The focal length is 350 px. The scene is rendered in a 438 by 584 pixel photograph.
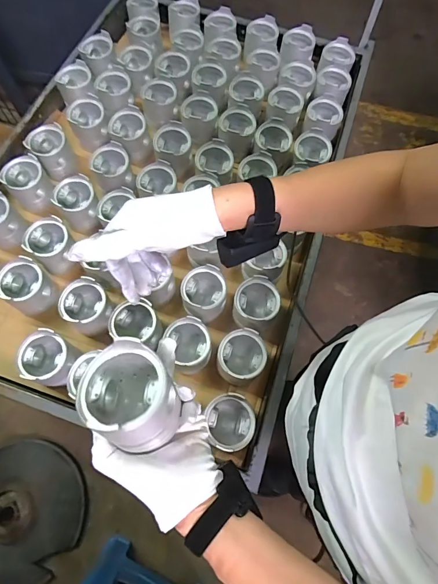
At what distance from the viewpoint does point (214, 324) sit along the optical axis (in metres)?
0.707

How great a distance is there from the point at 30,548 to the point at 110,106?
1253 mm

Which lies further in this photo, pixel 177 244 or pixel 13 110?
pixel 13 110

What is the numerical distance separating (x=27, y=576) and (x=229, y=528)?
1.082 meters

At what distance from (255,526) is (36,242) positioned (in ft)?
2.093

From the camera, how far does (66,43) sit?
1.364 metres

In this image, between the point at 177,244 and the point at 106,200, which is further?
the point at 106,200

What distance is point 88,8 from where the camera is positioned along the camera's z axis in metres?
1.216

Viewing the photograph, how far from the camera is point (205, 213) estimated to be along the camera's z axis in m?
0.329

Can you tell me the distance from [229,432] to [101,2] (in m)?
1.410

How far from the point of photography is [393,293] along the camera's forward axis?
1.407 meters

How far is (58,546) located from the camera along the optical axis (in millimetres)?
1069

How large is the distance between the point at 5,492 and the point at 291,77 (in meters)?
1.412

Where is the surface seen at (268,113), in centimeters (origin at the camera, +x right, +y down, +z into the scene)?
(12.3, -44.3, 87.9)

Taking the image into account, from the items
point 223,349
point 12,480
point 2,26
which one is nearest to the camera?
point 223,349

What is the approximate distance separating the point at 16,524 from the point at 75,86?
1219 mm

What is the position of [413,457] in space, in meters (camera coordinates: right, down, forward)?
(0.125, 0.106, 0.227)

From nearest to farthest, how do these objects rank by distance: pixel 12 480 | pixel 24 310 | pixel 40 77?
pixel 24 310, pixel 12 480, pixel 40 77

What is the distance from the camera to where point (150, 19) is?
2.961 feet

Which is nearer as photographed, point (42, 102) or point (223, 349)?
point (223, 349)

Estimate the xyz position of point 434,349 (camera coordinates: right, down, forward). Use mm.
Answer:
(141, 38, 231)

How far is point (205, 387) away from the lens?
0.669 m

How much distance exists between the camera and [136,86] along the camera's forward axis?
879 mm
